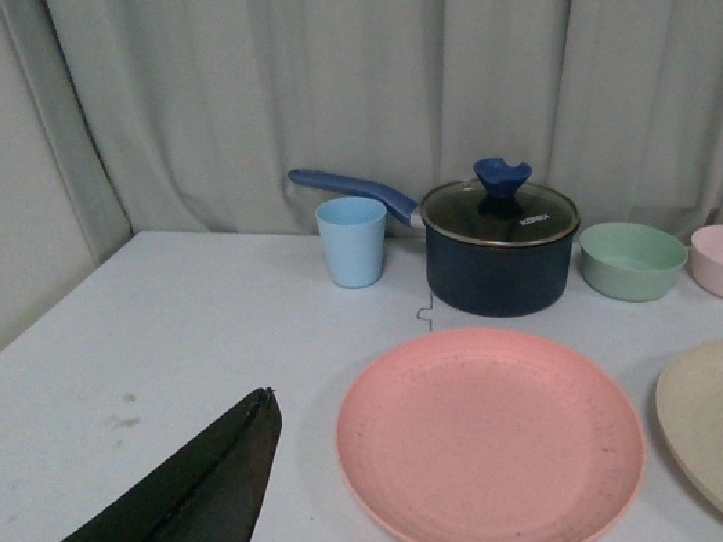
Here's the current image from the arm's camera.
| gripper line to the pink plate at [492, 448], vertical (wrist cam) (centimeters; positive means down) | +25.6 |
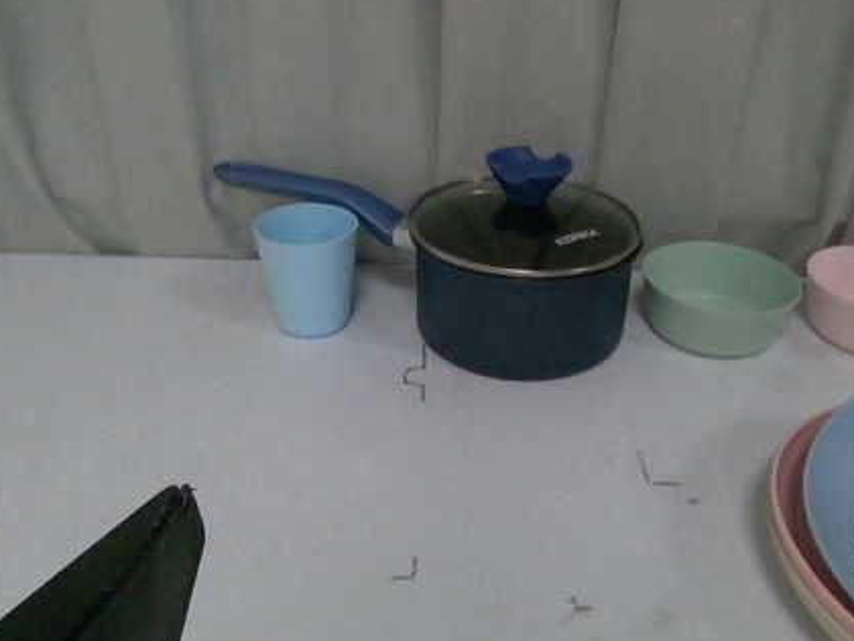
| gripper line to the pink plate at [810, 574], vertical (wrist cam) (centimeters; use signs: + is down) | +22.2 |
